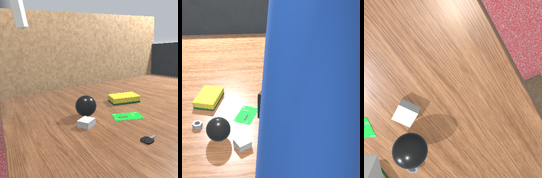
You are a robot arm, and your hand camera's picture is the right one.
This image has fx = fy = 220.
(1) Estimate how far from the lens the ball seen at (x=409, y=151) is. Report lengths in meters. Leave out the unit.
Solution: 0.399
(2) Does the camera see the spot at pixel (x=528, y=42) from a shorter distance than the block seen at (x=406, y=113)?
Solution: No.
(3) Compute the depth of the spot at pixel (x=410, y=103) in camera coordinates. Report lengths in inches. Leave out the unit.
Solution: 16.0
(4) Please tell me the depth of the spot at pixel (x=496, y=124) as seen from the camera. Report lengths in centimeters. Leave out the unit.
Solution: 41.5
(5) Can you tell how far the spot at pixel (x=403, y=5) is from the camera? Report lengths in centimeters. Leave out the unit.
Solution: 31.2
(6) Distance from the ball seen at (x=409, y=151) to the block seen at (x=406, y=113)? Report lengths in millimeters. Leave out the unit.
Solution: 67
